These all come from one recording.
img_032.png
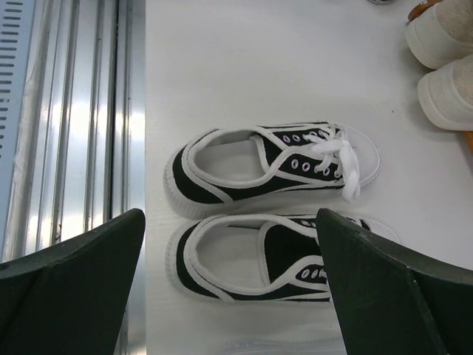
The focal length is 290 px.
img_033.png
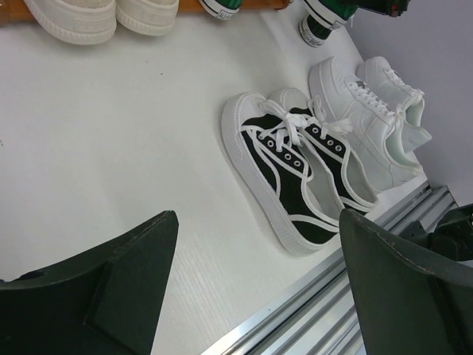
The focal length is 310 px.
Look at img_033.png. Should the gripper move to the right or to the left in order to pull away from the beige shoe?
right

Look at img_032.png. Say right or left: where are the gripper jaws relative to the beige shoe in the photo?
left

